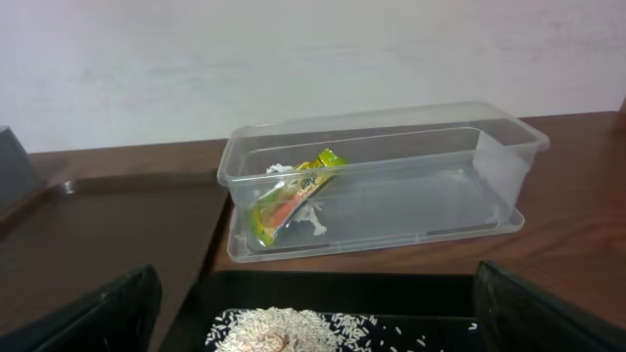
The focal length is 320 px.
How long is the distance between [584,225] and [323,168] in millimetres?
292

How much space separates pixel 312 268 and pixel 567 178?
0.36m

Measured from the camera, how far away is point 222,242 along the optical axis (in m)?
0.36

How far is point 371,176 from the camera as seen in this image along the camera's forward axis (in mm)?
333

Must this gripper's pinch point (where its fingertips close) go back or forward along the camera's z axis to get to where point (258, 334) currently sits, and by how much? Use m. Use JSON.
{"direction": "forward", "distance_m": 0.161}

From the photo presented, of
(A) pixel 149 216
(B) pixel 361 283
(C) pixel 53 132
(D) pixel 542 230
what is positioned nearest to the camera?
(B) pixel 361 283

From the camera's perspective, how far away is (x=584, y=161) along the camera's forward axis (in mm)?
449

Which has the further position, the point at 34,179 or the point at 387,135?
the point at 34,179

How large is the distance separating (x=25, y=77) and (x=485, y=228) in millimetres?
779

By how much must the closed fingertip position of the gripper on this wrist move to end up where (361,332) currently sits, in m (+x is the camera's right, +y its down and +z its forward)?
(0.041, 0.092, 0.158)

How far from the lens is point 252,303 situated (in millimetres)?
281

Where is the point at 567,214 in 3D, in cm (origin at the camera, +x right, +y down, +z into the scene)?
(29.2, 4.5, 35.6)

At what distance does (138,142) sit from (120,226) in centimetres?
28.3

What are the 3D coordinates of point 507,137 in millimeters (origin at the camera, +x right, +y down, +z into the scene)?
(219, -41, 350)

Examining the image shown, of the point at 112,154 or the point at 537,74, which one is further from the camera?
the point at 112,154

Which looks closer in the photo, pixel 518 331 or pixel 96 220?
pixel 518 331

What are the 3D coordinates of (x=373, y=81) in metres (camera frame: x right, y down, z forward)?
(0.112, -0.165, 0.563)

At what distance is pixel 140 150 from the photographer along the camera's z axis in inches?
24.13

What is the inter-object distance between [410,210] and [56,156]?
2.202ft

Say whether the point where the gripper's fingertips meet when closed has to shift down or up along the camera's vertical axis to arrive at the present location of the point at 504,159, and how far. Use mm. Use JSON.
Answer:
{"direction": "up", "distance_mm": 51}

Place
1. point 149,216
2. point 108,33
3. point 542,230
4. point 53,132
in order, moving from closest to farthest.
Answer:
point 542,230
point 149,216
point 108,33
point 53,132

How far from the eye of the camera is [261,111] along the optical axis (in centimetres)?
59.5

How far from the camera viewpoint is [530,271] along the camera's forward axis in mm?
293

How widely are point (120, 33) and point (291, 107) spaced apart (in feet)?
1.02

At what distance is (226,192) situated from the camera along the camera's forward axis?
1.441 ft

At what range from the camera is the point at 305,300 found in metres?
0.27

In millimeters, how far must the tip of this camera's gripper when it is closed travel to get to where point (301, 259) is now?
240
